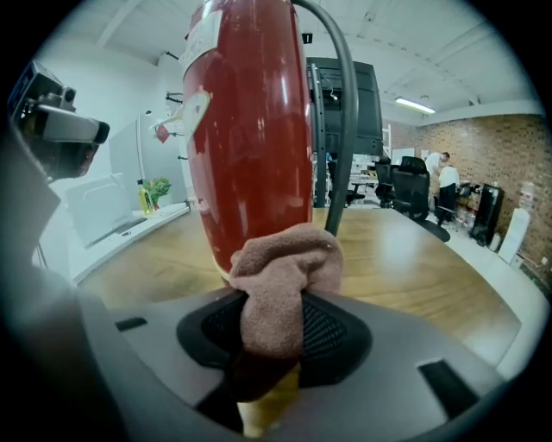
Which sits further from the lens, point column 230, row 131 or point column 322, row 258? Reply in plain English.
=> point column 322, row 258
Estimate the real-world distance between point column 153, row 208 and the black hose near column 345, row 121. Reply in plain English.
=> The distance is about 92.9 cm.
Estimate depth: the black hose near column 345, row 121. Reply in plain English.
=> Its depth is about 9.0 cm.
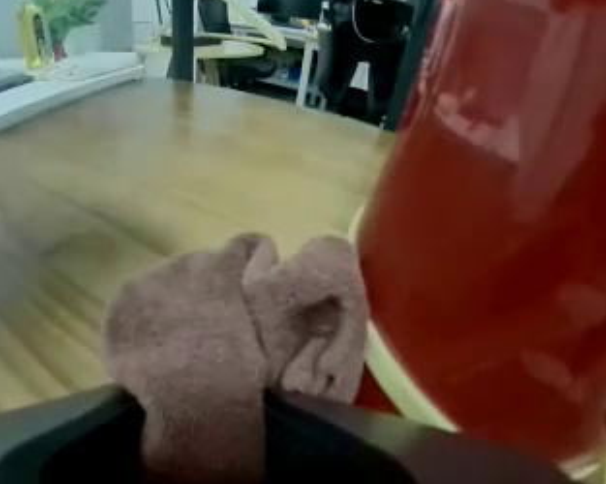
Which sits further from the lens, point column 301, row 426 or point column 256, row 275? Reply in plain English.
=> point column 256, row 275
Estimate the real-world distance between the brownish cloth near column 239, row 322 and point column 256, row 275. Reply in plain English.
=> The distance is about 1.8 cm.
Estimate depth: point column 241, row 227. Reply in plain English.
=> Its depth is about 20.8 cm.
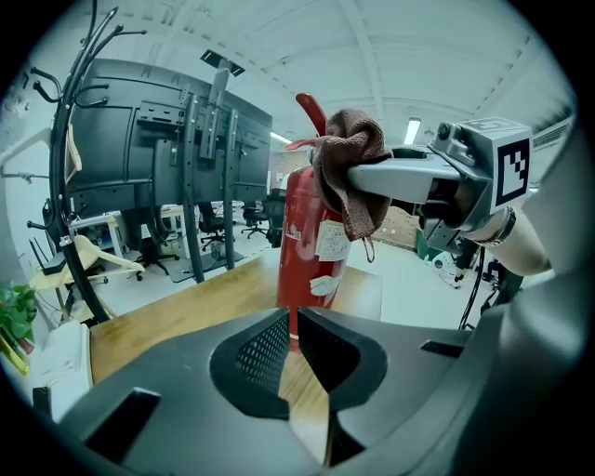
Which sits further from the lens, the white label near column 330, row 241 or the cloth near column 354, row 158? Reply in plain English.
=> the white label
Estimate the real-world distance between the red fire extinguisher near column 304, row 252 and the cloth near column 354, row 158. Reply in plain English.
=> The distance is about 13.9 cm.
Estimate depth: the red fire extinguisher near column 304, row 252. Reply in plain English.
=> Its depth is about 20.3 cm.
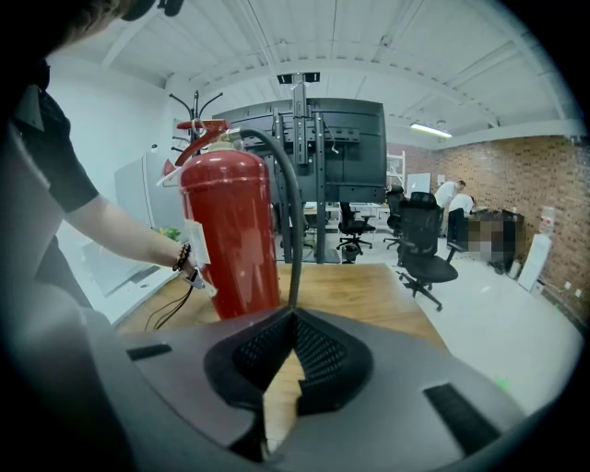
Which sits further from the lens, point column 217, row 162 or the black hose near column 293, row 213? Reply in plain English.
=> the black hose near column 293, row 213
Estimate the real-world distance between point column 249, row 229 and the black hose near column 293, row 213. Reply in plain English.
=> The distance is about 5.9 cm.
Estimate depth: point column 237, row 275. Reply in plain English.
=> Its depth is about 16.8 cm.
